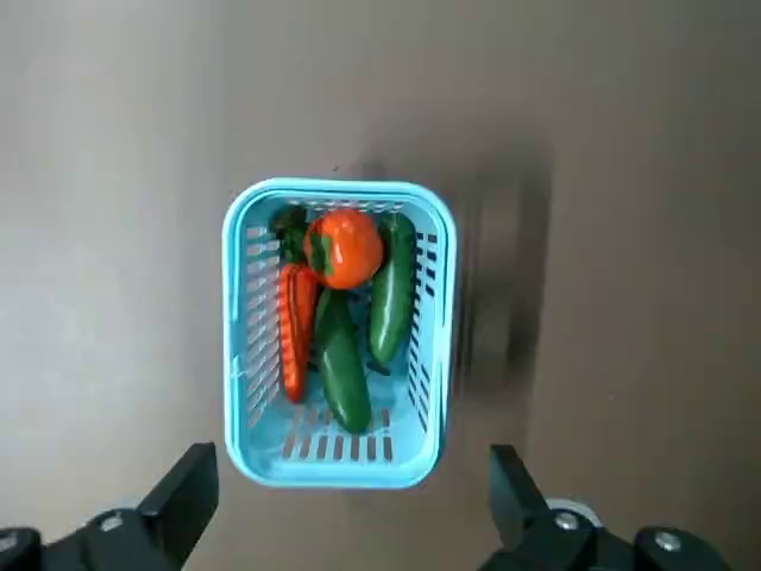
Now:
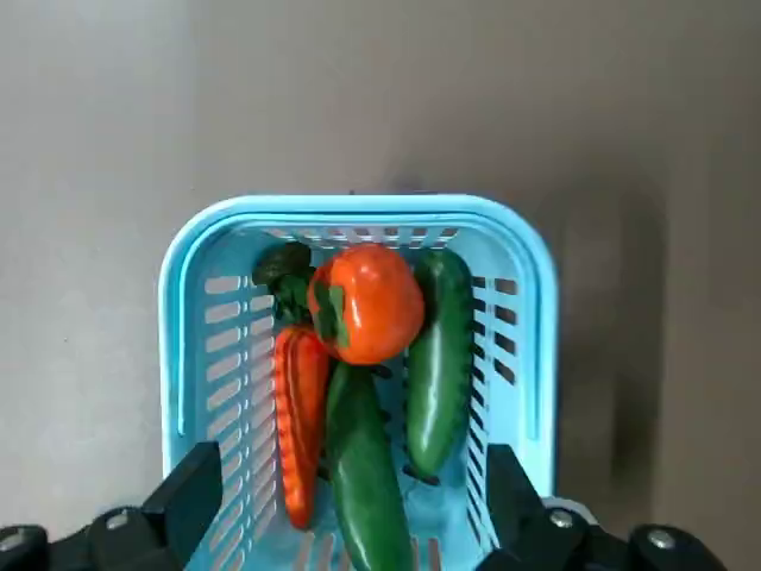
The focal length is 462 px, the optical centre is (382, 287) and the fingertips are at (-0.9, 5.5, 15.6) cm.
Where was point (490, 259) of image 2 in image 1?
[424, 221]
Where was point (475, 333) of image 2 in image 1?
[416, 270]
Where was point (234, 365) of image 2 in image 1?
[258, 286]
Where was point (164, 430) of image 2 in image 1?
[226, 318]
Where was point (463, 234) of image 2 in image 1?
[407, 206]
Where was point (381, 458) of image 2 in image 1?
[352, 350]
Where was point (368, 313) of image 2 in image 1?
[346, 254]
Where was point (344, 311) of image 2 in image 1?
[330, 252]
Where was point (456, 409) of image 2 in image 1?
[402, 321]
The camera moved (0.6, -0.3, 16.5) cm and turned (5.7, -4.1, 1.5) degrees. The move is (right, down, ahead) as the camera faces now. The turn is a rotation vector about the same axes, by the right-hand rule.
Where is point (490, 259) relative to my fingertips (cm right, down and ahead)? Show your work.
In image 1: (424, 221)
Lens distortion: small
Corrected for the turn = (424, 221) rotated by (-5.7, 4.1, -1.5) degrees = (456, 266)
Parallax in x = 456 - 490 = -34 px
Pixels from centre = 456 - 382 = 74 px
Depth = (focal length * move right - pixels from centre * move ahead) / parallax = (462 * 0.6 - 74 * 16.5) / (-34) = (277.2 - 1221) / (-34) = -943.8 / (-34) = 27.8 cm
Right of the camera = (x - centre x) * depth / focal length = (490 - 382) * 27.8 / 462 = 6.5 cm
Down from the camera = (y - centre y) * depth / focal length = (259 - 287) * 27.8 / 462 = -1.7 cm
From the fingertips = (right, down, depth) - fingertips = (6.5, -1.7, 27.8) - (-0.9, 5.5, 15.6) = (7.4, -7.2, 12.2) cm
Is that point where the fingertips would close? no
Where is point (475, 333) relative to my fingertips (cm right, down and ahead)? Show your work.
In image 1: (416, 270)
Lens distortion: small
Corrected for the turn = (416, 270) rotated by (-5.7, 4.1, -1.5) degrees = (450, 315)
Parallax in x = 450 - 475 = -25 px
Pixels from centre = 450 - 382 = 68 px
Depth = (focal length * move right - pixels from centre * move ahead) / parallax = (462 * 0.6 - 68 * 16.5) / (-25) = (277.2 - 1122) / (-25) = -844.8 / (-25) = 33.8 cm
Right of the camera = (x - centre x) * depth / focal length = (475 - 382) * 33.8 / 462 = 6.8 cm
Down from the camera = (y - centre y) * depth / focal length = (333 - 287) * 33.8 / 462 = 3.4 cm
From the fingertips = (right, down, depth) - fingertips = (6.8, 3.4, 33.8) - (-0.9, 5.5, 15.6) = (7.7, -2.1, 18.2) cm
Is that point where the fingertips would close? no
